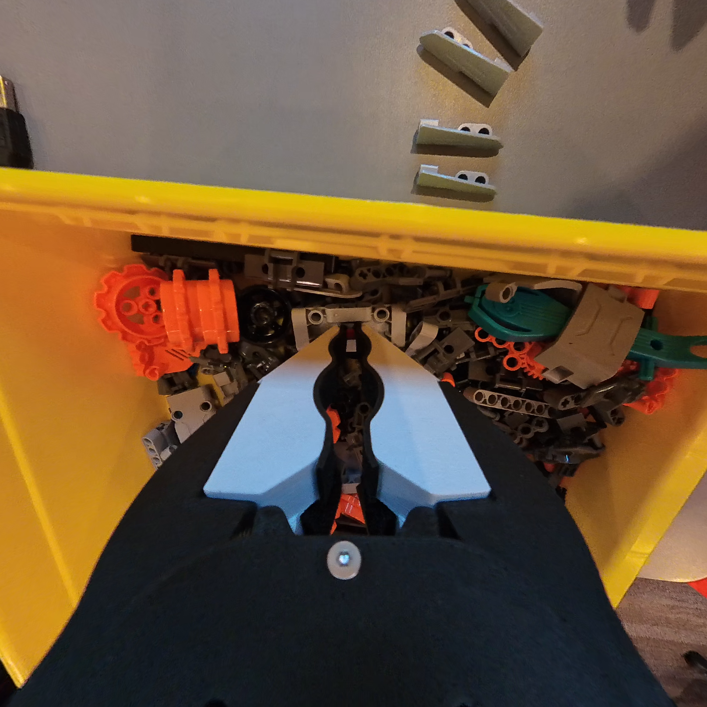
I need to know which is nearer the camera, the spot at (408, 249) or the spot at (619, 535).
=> The spot at (408, 249)
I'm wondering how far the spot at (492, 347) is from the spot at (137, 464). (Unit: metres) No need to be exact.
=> About 0.21 metres
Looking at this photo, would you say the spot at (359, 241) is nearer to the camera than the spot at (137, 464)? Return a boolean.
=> True
